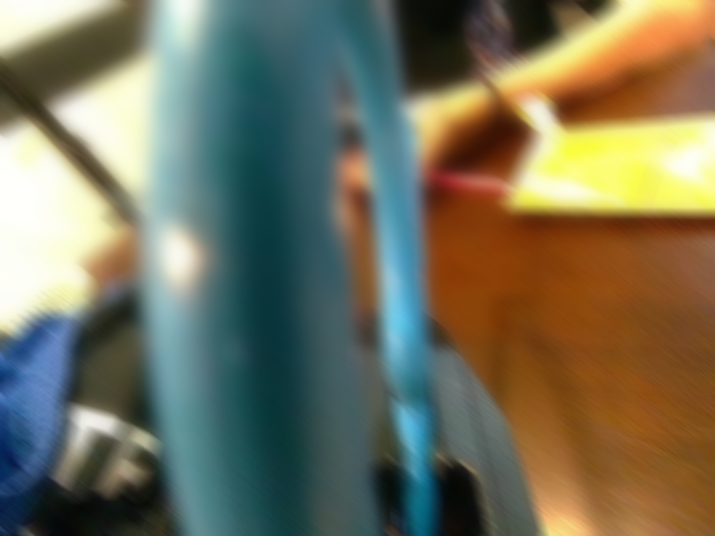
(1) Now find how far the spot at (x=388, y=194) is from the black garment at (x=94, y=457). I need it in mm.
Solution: 220
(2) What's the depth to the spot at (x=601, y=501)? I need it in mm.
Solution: 182
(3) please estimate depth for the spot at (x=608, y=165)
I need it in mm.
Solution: 328
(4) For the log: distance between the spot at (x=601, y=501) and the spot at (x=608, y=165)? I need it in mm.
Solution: 236
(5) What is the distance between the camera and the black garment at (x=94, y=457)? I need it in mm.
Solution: 216
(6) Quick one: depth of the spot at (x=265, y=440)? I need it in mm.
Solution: 45
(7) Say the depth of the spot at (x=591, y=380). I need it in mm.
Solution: 221
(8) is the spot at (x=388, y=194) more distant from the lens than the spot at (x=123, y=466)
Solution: no
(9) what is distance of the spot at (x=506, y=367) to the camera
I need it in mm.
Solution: 250
